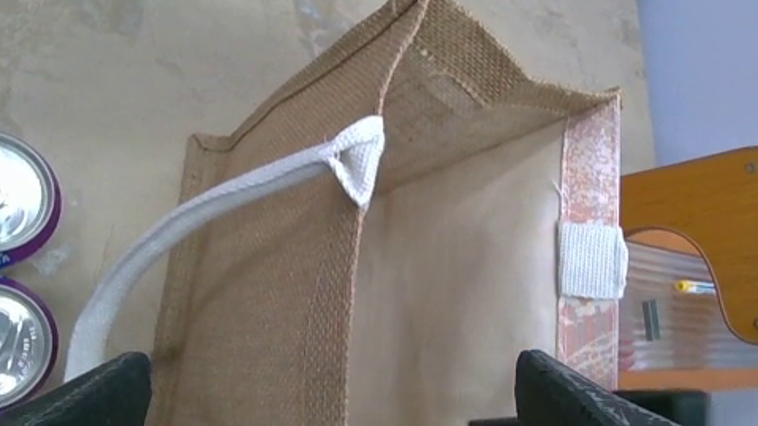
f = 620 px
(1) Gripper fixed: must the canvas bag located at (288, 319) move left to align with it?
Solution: no
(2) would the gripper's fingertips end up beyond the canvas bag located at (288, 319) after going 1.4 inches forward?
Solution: no
